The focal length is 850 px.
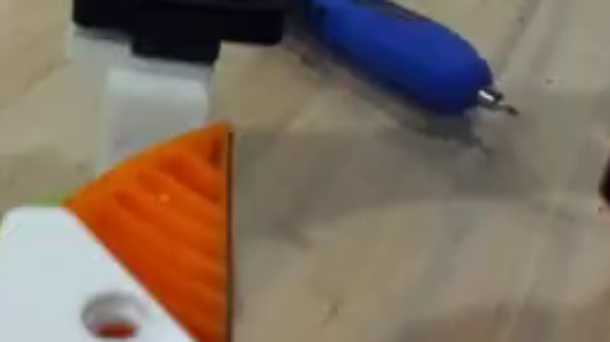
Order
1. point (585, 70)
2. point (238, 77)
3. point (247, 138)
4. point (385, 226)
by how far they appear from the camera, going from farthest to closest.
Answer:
1. point (585, 70)
2. point (238, 77)
3. point (247, 138)
4. point (385, 226)

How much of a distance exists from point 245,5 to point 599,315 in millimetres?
220

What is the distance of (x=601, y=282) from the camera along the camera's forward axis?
16.26 inches

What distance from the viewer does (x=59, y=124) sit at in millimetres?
443

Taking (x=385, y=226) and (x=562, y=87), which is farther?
(x=562, y=87)

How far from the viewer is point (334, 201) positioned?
430 millimetres

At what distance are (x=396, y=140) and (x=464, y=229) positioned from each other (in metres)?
0.07

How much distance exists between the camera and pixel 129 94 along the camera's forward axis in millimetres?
300

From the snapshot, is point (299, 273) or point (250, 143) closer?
point (299, 273)

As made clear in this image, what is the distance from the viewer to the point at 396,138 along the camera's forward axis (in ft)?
1.57

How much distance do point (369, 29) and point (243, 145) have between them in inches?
4.26

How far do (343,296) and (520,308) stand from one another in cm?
7.9

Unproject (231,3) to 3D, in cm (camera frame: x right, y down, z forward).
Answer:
(-2.5, -5.8, 29.0)

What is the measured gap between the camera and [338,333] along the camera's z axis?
36.5 cm

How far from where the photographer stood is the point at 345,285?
387 mm

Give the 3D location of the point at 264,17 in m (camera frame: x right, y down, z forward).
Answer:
(-0.014, -0.054, 0.295)

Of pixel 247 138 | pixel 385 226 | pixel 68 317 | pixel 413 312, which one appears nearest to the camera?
pixel 68 317

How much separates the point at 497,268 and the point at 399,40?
146 millimetres

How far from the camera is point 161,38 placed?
0.965ft

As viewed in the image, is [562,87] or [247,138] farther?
[562,87]

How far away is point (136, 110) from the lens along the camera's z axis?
0.30 metres

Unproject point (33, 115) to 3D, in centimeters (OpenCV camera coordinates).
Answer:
(-14.7, -3.0, 44.7)

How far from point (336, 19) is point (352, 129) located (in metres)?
0.07
